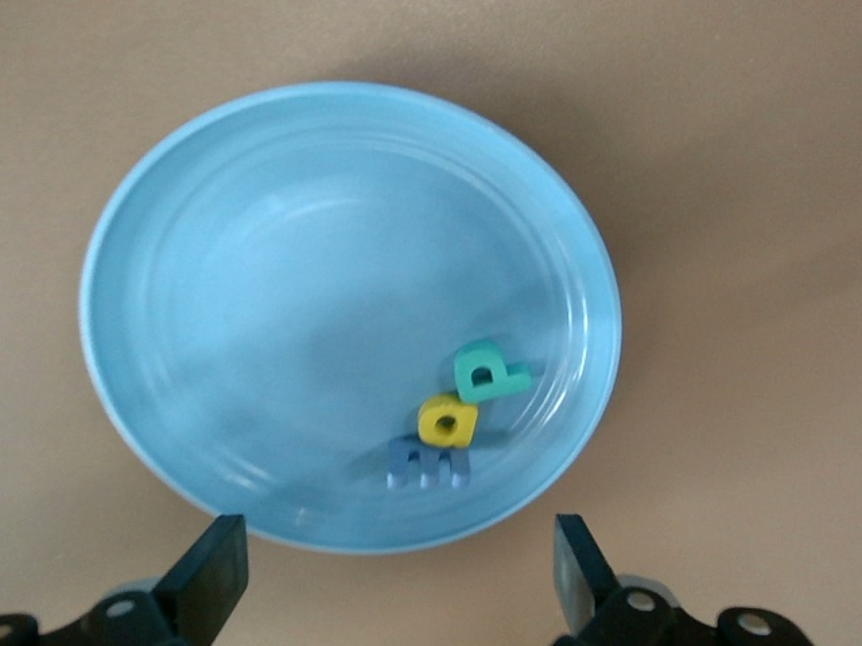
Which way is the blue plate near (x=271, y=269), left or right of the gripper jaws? Left for the blue plate near (x=271, y=269).
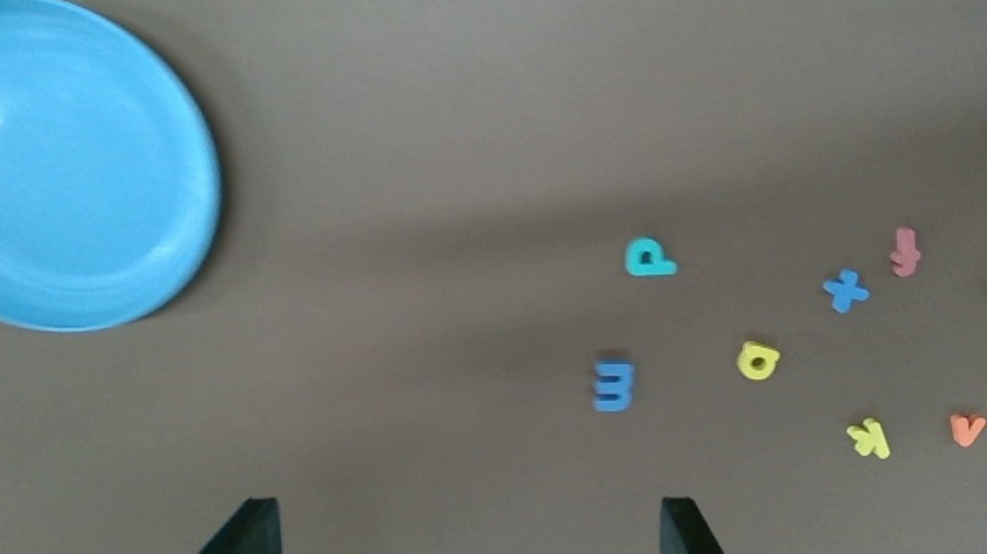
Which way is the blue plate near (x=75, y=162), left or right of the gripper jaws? Left for the blue plate near (x=75, y=162).
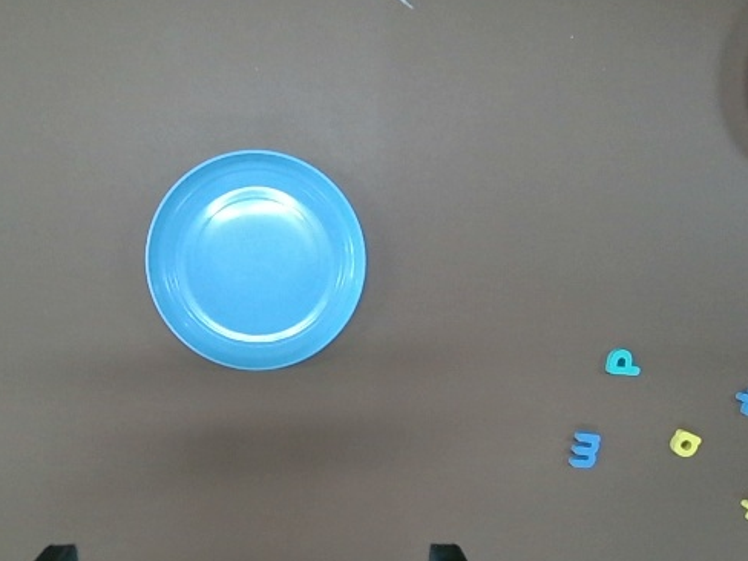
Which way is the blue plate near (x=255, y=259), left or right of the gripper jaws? Left for the blue plate near (x=255, y=259).
